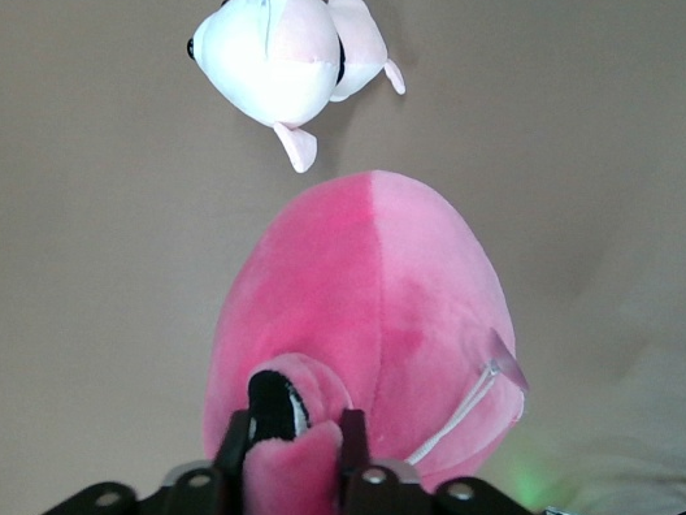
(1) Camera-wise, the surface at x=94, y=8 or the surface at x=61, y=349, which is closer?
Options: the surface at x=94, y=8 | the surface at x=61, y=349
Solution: the surface at x=94, y=8
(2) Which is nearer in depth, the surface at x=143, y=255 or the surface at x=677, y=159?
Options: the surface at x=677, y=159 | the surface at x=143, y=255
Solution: the surface at x=677, y=159
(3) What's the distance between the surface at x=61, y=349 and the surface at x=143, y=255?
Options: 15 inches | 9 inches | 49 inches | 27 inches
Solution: 9 inches
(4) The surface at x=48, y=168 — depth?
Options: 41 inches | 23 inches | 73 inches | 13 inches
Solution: 23 inches
